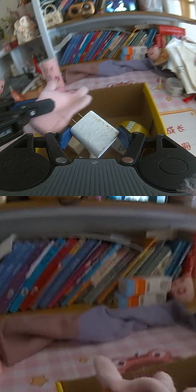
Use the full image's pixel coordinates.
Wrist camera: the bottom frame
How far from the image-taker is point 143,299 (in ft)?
2.316

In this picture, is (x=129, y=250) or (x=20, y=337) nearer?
(x=20, y=337)

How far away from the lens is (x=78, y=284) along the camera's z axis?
2.370 ft

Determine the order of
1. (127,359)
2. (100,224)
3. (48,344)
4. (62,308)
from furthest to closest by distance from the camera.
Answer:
(100,224) > (62,308) > (48,344) > (127,359)

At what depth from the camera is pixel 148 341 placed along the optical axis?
0.598 meters

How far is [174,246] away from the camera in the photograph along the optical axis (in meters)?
0.773

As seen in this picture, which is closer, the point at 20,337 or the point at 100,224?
the point at 20,337

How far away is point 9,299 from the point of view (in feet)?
2.250

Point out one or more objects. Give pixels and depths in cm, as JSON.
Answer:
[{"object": "pink fuzzy glove", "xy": [152, 391], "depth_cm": 12.0}]

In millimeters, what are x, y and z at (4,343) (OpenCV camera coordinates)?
(-211, 99, 533)

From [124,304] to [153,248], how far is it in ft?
0.636

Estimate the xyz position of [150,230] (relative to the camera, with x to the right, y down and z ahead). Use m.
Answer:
(0.165, -0.215, 0.827)

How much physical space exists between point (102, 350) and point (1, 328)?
245mm

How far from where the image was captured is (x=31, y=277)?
0.686 m

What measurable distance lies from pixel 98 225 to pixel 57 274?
0.728 feet

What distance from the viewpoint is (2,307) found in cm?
68.6

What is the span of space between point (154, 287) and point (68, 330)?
0.278 metres

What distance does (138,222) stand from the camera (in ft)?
2.699
